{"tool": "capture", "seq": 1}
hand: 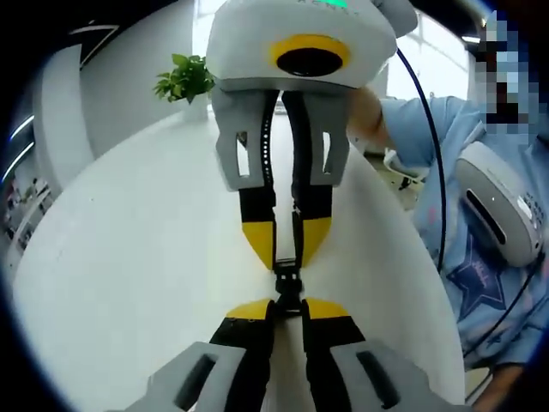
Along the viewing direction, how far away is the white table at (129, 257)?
The camera is 5.7 inches from the white table at (129, 257).

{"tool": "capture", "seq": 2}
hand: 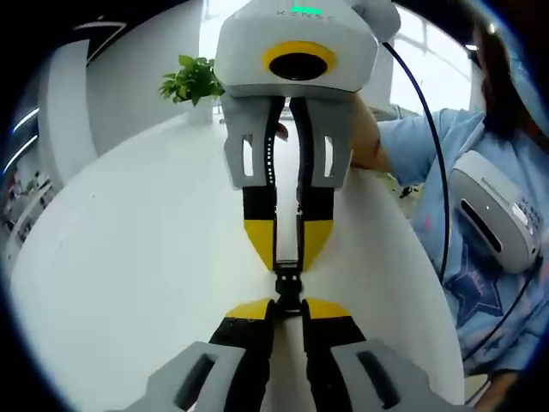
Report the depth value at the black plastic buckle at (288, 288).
Around 5.0 inches.

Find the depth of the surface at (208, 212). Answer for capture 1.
Its depth is about 7.9 inches.

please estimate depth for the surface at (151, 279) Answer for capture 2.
I'd say 5.2 inches.

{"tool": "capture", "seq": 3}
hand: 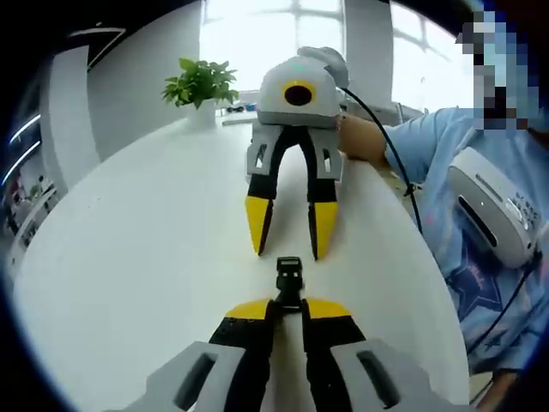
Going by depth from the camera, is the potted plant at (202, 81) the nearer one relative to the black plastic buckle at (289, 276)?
no

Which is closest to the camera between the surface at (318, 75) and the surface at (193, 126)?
The surface at (318, 75) is in front.

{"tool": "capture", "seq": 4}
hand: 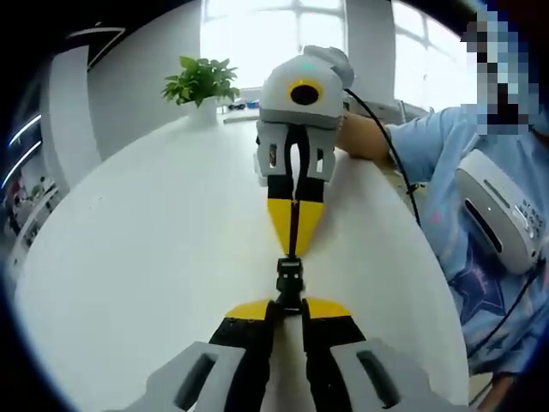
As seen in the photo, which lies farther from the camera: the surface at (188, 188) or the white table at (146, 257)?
The surface at (188, 188) is further away.

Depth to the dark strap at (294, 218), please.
Roughly 6.1 inches from the viewpoint.

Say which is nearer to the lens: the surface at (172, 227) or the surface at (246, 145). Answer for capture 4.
The surface at (172, 227) is closer to the camera.

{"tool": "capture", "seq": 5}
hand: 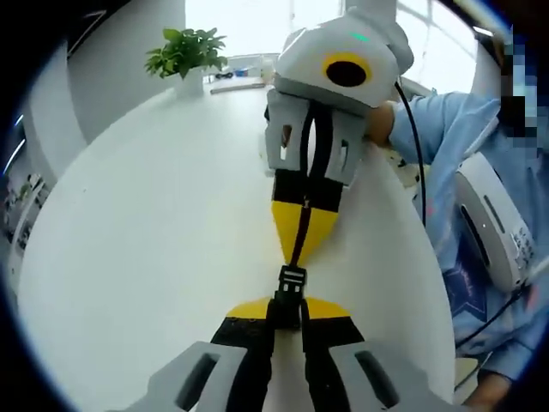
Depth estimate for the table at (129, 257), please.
Depth: 5.5 inches.

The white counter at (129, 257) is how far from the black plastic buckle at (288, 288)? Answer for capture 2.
7.0 inches or so.

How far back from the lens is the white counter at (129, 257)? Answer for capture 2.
It's roughly 5.7 inches from the lens.

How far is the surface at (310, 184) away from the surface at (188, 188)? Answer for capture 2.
Straight line: 8.5 inches.

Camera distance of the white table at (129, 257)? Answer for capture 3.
Close to 6.2 inches.

